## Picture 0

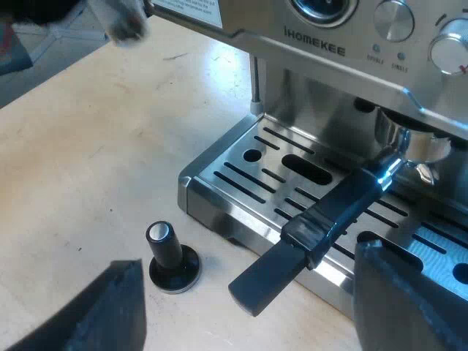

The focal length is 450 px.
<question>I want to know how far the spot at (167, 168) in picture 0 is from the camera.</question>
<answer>0.540 m</answer>
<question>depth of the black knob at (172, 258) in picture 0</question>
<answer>0.411 m</answer>
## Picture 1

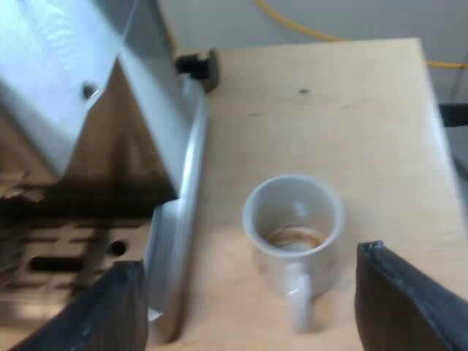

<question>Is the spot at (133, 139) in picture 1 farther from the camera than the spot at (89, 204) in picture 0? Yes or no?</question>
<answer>No</answer>
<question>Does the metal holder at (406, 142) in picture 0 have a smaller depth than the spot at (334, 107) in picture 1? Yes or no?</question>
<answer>Yes</answer>
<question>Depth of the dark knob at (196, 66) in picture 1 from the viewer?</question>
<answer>0.604 m</answer>
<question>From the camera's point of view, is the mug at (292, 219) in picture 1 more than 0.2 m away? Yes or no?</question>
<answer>Yes</answer>
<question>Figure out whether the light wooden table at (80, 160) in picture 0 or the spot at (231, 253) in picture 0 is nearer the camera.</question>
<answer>The spot at (231, 253) in picture 0</answer>
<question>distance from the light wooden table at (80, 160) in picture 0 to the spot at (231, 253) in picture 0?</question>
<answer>0.243 m</answer>
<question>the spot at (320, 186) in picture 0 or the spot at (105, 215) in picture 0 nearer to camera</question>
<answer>The spot at (320, 186) in picture 0</answer>
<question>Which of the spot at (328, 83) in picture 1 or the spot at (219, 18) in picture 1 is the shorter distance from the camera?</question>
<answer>The spot at (328, 83) in picture 1</answer>
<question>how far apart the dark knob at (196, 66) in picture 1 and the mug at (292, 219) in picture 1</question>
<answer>0.275 m</answer>
